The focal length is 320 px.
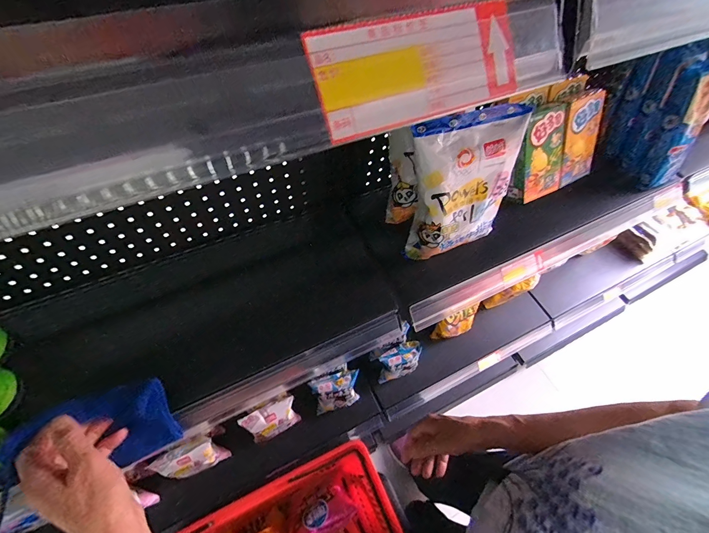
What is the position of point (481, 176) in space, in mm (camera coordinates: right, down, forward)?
(175, -125, 442)

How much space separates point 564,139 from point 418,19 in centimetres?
55.0

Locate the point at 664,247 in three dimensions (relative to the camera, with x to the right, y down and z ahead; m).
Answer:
(1.174, -0.072, 1.212)

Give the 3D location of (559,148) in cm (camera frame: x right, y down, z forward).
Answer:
(35.5, -20.4, 55.5)

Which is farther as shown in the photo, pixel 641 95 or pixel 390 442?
pixel 390 442

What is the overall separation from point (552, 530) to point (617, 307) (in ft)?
4.57

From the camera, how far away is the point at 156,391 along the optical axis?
15.61 inches

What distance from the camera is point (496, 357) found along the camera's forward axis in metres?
1.07

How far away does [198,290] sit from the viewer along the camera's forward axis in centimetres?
55.0

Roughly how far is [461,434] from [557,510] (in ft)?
0.56

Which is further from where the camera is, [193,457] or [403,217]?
[193,457]

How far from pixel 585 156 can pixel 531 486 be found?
562mm

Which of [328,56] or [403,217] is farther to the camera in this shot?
[403,217]

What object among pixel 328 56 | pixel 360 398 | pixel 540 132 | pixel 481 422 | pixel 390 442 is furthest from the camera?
pixel 390 442

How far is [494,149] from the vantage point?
1.378 feet

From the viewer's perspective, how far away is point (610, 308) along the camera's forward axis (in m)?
1.34

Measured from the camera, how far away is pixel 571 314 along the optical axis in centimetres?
112.3

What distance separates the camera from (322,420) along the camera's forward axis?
0.97 metres

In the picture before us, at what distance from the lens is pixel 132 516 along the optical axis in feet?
0.96

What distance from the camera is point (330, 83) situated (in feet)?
0.40

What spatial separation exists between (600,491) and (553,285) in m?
1.13

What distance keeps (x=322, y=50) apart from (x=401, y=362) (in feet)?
2.87

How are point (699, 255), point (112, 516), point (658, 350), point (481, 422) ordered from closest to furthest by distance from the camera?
1. point (112, 516)
2. point (481, 422)
3. point (699, 255)
4. point (658, 350)
